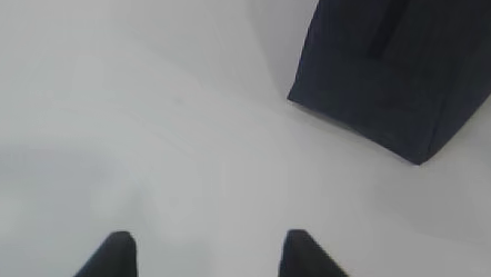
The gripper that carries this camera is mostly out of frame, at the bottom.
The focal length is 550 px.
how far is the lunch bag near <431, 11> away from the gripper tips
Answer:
Close to 299 millimetres.
